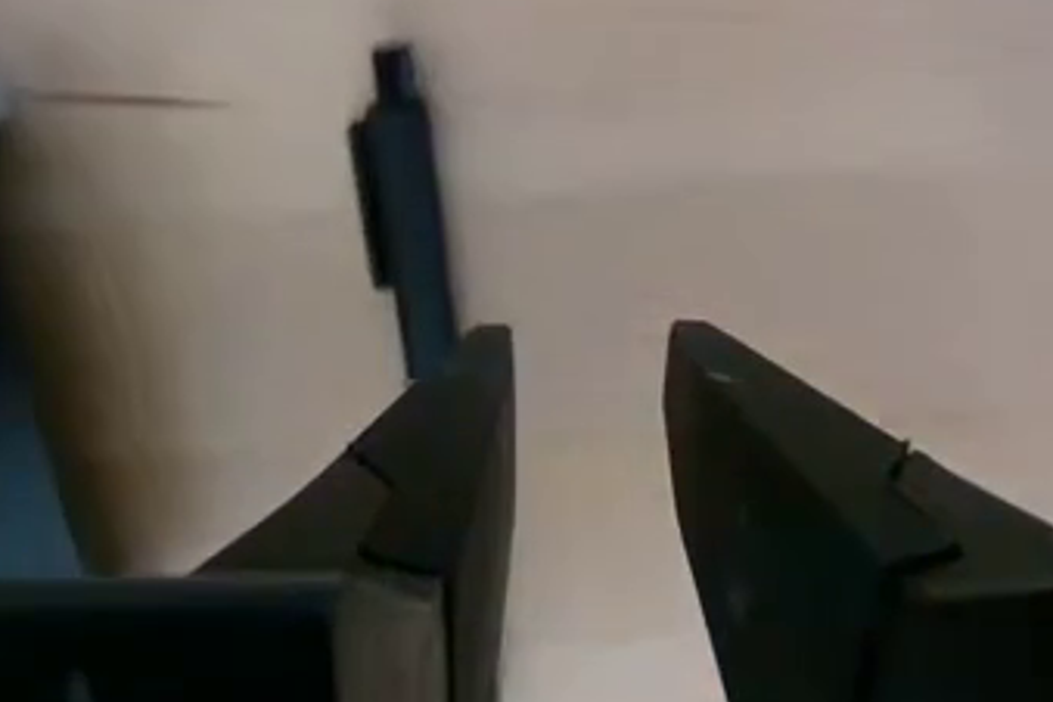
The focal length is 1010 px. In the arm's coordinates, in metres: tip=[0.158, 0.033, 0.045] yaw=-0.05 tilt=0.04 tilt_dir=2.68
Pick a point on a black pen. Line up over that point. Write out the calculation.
Black pen: at (405, 215)
Where the gripper would land: (566, 194)
Gap right in the image ≈ -0.027 m
Gap up in the image ≈ -0.002 m
Image right, in the arm's axes = (cos(yaw), sin(yaw)) = (cos(-0.05), sin(-0.05)) = (0.999, -0.050)
Image up, in the arm's axes = (-sin(yaw), cos(yaw)) = (0.050, 0.999)
Move = gap right · image right + gap up · image up = -0.027 · (0.999, -0.050) + (-0.002) · (0.050, 0.999) = (-0.027, -0.001) m
Target = tip + move = (0.158, 0.033) + (-0.027, -0.001) = (0.131, 0.032) m
Length of the move = √((-0.027)² + (-0.001)²) = 0.027 m
Already lined up (within 0.02 m)? 0.027 ≥ 0.02, so no
